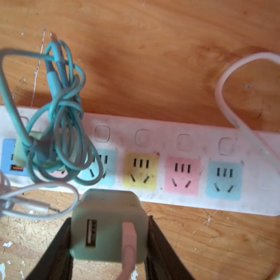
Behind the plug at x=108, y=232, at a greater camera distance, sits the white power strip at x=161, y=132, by 9 cm.
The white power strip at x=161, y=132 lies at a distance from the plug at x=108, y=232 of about 11 cm.
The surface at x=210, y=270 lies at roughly 21 cm from the camera.
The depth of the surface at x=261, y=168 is 19 cm.
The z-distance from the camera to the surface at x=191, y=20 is 20 cm.
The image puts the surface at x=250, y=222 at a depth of 22 cm.
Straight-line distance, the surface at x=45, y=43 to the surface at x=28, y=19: 4 cm.
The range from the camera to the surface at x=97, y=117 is 16 cm.
